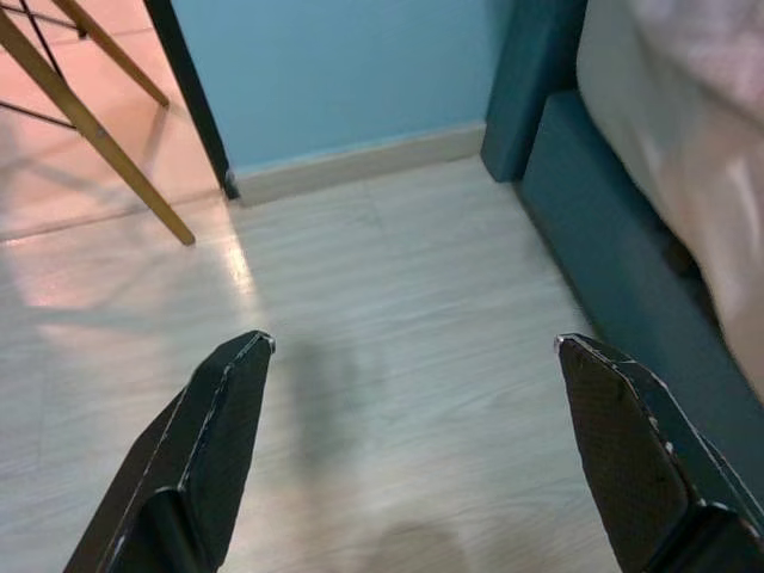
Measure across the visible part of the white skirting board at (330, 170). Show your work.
Actual size ≈ 42.1 cm
Edge pixels: (238, 191), (484, 136)
Size in the image = √((484 - 238)² + (191 - 136)²) = 252 px
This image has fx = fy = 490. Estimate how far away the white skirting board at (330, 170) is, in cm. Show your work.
Distance from the camera = focal length × actual size / size in the image = 490 × 42.1 / 252 = 81.9 cm
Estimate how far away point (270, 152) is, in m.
0.75
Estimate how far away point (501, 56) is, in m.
0.70
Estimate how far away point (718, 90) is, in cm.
35.7
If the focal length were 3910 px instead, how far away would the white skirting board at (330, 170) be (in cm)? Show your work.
Distance from the camera = focal length × actual size / size in the image = 3910 × 42.1 / 252 = 653.2 cm
